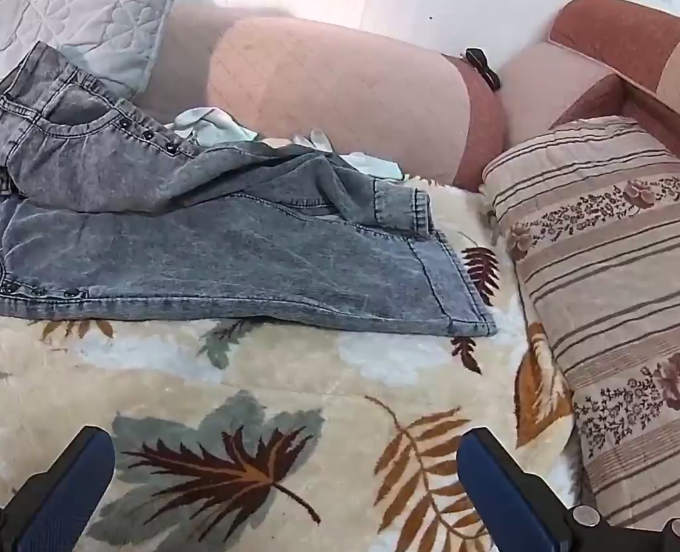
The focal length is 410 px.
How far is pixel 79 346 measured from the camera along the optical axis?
0.883 ft

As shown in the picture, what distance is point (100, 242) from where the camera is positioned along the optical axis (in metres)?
0.362

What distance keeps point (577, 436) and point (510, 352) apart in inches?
4.55

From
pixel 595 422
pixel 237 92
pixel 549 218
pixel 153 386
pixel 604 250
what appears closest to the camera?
pixel 153 386

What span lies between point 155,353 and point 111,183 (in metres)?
0.224

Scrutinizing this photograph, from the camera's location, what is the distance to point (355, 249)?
0.462 meters

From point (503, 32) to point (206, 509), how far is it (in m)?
1.064

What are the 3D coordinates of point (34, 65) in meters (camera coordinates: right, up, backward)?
(-0.349, 0.268, -0.343)

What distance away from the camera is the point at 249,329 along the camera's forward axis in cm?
33.0

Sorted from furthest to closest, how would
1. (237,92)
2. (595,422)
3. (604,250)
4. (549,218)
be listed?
(237,92)
(549,218)
(604,250)
(595,422)

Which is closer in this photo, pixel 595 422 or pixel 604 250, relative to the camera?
pixel 595 422

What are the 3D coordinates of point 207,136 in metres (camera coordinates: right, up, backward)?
(-0.193, 0.215, -0.573)

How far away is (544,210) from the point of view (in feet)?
1.674

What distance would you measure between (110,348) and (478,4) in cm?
99.0

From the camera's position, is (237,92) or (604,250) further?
(237,92)

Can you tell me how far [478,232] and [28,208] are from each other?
59.7cm

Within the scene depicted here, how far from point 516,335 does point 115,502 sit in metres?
0.408

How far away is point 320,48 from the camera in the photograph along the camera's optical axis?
0.617 m

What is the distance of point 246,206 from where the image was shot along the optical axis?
0.462m

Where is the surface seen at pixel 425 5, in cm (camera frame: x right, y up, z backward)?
(21.3, 60.9, -76.9)

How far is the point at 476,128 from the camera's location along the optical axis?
0.691 meters

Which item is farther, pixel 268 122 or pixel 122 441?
pixel 268 122

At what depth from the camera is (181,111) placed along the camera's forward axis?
1.876 ft
